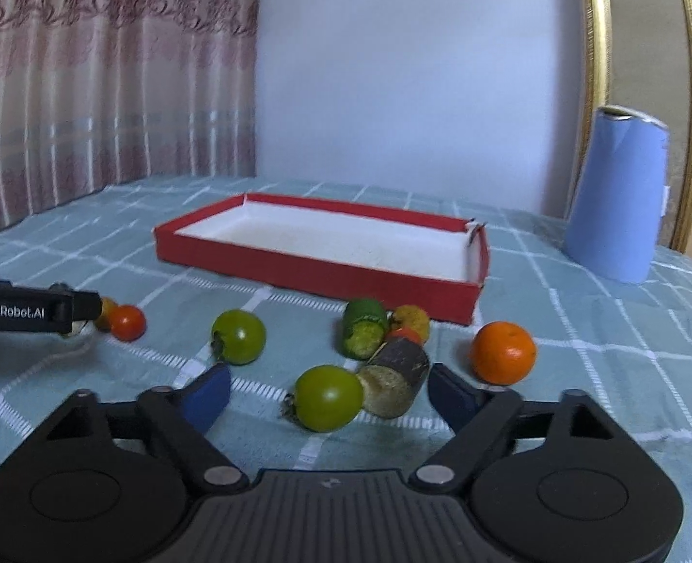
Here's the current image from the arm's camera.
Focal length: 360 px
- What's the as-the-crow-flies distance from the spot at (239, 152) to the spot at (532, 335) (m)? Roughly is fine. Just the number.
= 1.40
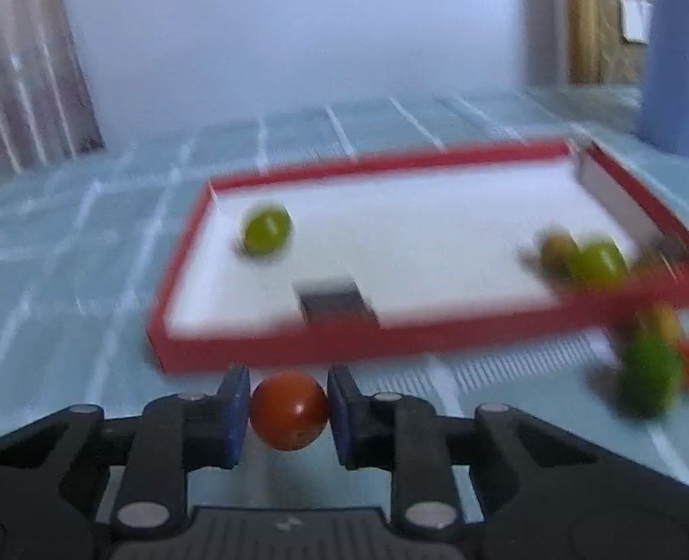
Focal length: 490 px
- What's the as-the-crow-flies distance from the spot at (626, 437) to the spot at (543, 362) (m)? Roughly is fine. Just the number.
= 0.06
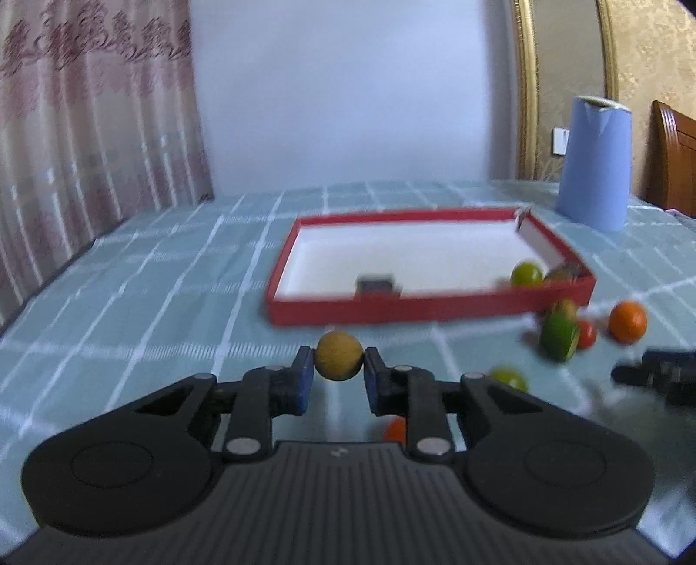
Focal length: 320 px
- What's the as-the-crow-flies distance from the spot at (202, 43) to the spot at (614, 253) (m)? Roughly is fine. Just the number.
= 1.44
